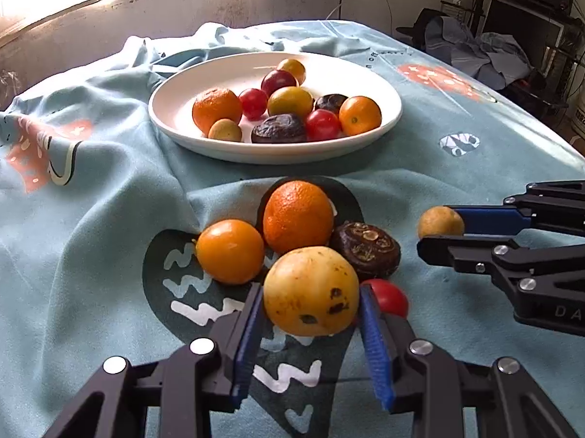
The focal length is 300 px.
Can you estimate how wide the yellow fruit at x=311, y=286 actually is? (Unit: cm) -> approx. 3.6 centimeters
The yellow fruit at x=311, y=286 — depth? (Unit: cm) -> approx. 10.5 centimeters
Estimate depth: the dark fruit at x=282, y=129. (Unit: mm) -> approx. 217 millimeters
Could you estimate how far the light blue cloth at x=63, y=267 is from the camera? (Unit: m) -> approx. 0.131 meters
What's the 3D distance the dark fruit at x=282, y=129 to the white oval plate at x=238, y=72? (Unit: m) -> approx. 0.193 meters
